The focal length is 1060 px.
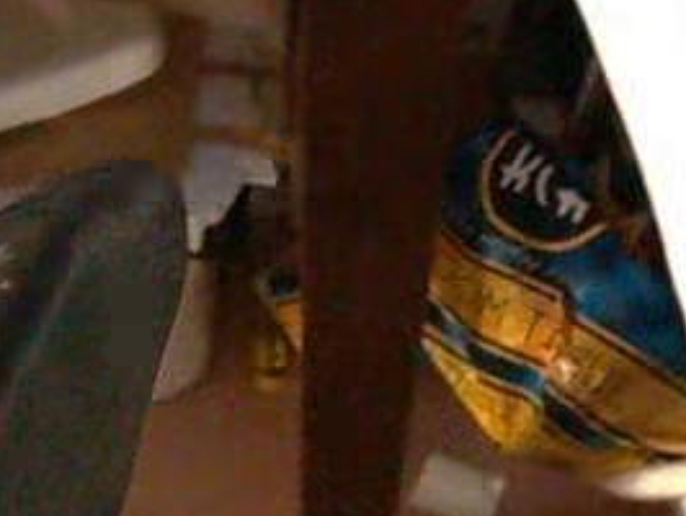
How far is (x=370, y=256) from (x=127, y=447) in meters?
0.404

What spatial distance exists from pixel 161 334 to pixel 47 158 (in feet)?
2.373

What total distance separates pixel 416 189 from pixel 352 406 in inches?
7.43

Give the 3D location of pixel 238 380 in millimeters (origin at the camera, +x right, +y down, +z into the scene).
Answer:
(-87, 104, 932)

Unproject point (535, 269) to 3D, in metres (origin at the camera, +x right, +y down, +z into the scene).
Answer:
(0.154, 0.009, 0.830)

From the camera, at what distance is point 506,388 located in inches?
32.88

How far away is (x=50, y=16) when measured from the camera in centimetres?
81.9

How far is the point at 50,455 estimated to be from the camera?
7.5 centimetres

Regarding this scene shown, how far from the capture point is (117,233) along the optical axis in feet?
0.286

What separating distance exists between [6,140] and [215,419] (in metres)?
0.284

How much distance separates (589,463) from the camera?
0.808m

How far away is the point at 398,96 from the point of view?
16.27 inches

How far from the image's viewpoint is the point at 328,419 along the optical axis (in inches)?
24.35

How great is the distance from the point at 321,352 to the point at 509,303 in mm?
311

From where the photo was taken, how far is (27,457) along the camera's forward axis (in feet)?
0.235

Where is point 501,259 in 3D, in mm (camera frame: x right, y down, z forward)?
(129, 1, 844)

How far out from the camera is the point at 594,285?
0.806 metres

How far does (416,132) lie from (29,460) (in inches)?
14.45
